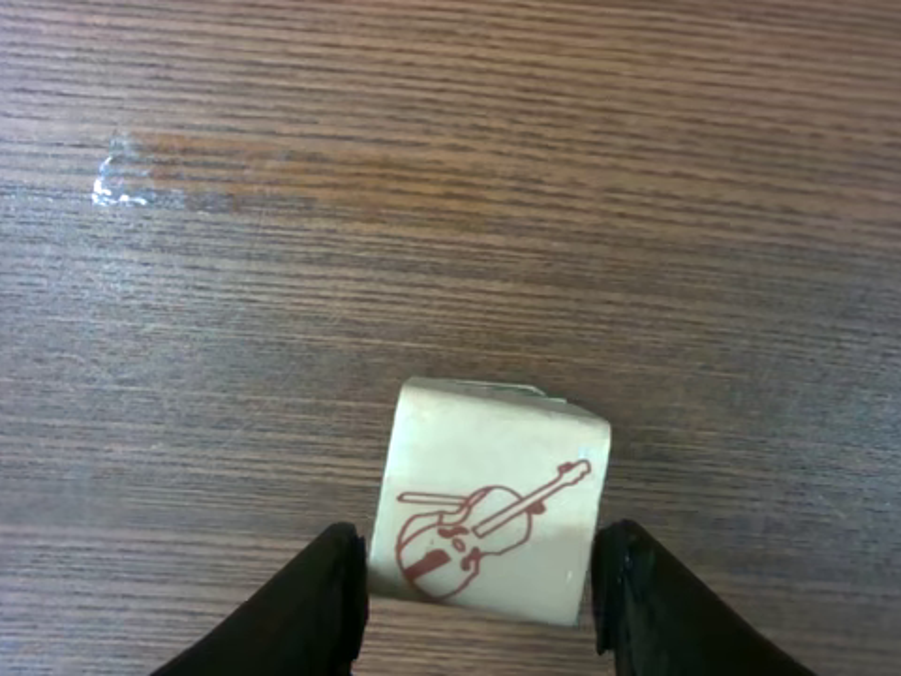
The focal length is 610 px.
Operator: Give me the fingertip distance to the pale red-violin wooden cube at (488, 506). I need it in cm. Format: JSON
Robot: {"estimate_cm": 1.3}
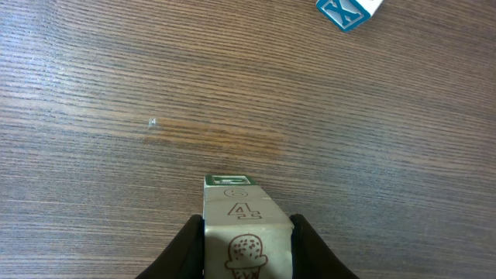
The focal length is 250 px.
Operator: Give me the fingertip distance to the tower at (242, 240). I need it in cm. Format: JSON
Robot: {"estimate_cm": 1.3}
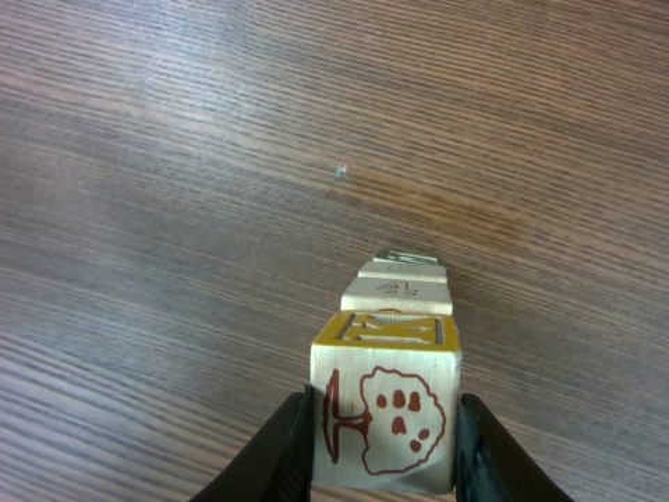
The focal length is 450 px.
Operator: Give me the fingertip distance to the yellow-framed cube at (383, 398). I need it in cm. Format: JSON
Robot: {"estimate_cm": 0.7}
